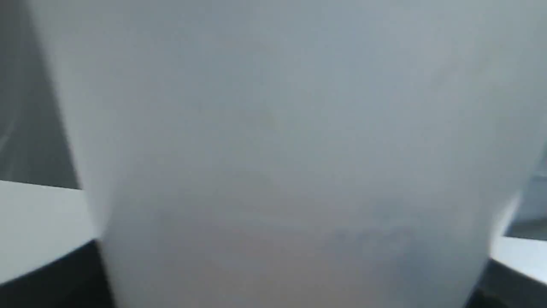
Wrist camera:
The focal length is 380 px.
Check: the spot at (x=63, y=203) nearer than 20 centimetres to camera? No
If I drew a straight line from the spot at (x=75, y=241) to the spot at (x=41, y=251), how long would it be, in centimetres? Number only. 3.5
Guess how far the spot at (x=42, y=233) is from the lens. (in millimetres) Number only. 449
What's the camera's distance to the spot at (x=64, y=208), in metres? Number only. 0.486
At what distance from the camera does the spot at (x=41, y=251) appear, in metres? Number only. 0.427
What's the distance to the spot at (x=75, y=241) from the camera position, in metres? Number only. 0.446
